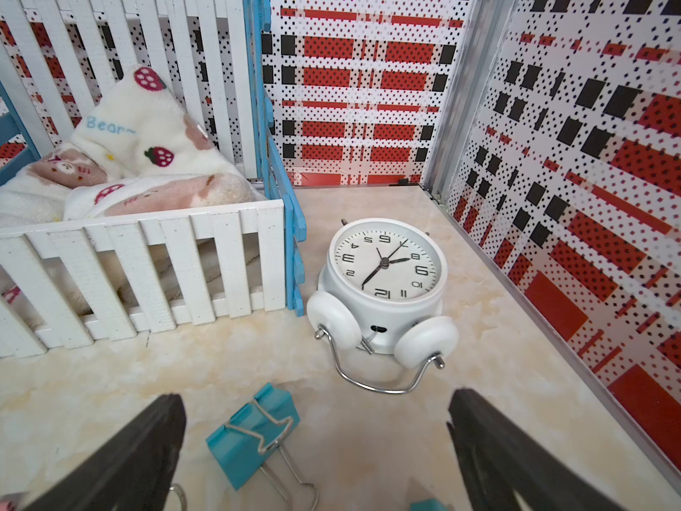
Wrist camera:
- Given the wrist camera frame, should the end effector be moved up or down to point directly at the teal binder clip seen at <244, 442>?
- Nudge it down.
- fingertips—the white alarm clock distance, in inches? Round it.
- Something like 5 inches.
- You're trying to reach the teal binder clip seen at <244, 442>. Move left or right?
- Left, judging by the image.
